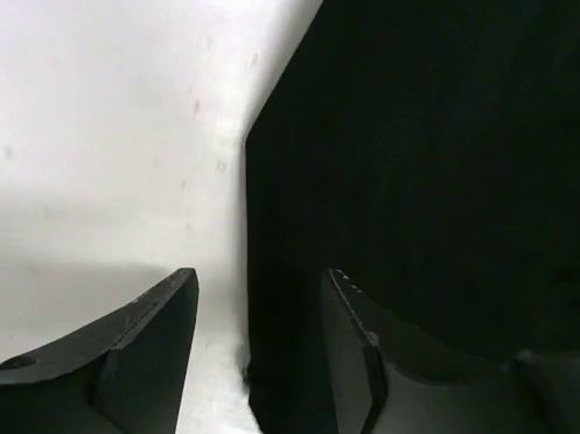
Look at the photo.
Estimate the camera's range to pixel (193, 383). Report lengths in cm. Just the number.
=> 17.7
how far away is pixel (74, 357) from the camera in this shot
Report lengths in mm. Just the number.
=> 75
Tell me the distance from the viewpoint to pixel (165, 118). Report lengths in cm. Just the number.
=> 16.9
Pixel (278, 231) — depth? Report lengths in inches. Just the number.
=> 7.1
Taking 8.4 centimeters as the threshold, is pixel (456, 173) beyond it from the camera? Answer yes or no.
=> yes
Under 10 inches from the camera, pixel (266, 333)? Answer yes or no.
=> yes
